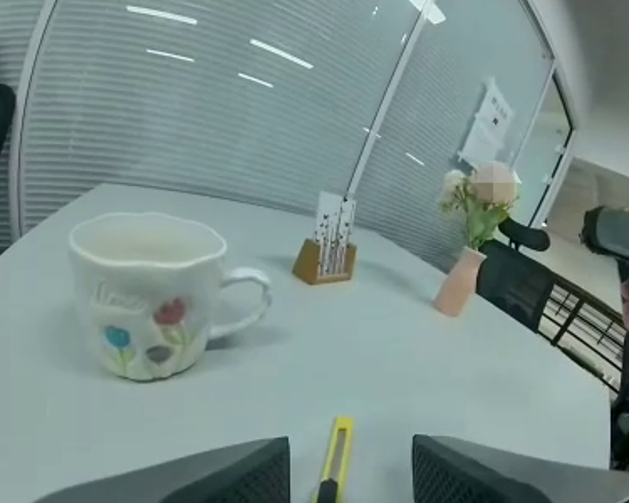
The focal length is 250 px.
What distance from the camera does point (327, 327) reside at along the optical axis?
0.278m

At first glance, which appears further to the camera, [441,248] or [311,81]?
[441,248]

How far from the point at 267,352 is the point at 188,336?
0.257 feet

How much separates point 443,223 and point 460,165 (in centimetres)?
33.4

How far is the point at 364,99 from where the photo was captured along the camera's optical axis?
2.920 ft

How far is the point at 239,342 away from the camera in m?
0.216

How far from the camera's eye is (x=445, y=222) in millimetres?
1335

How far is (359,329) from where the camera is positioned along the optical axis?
291 mm

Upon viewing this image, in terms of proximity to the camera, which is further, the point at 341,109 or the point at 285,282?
the point at 341,109

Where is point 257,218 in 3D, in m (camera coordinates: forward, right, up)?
(0.694, -0.152, 0.089)

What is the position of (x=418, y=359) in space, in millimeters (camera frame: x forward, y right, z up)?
(256, 119, -123)

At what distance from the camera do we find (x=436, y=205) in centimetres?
125.4

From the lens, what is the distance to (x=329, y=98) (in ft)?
2.765

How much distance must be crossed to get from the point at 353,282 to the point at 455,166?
3.681ft

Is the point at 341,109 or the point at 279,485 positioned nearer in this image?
the point at 279,485

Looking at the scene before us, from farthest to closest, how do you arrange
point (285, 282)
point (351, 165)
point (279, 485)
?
1. point (351, 165)
2. point (285, 282)
3. point (279, 485)

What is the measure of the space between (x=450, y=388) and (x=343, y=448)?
0.506 ft

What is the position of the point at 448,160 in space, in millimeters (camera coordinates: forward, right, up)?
(1161, 645, 484)

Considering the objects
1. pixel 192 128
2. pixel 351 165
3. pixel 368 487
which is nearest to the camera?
pixel 368 487

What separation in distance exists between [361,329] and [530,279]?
4.263 ft

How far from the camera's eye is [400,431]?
15.3cm

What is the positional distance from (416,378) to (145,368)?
23.9 centimetres

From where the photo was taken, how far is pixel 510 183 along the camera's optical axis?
375 millimetres
